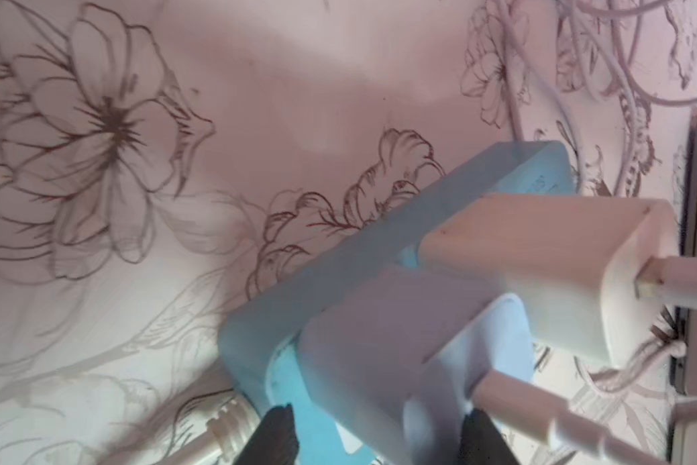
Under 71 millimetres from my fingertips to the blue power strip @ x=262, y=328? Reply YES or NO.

YES.

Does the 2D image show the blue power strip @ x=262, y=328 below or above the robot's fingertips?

Above.

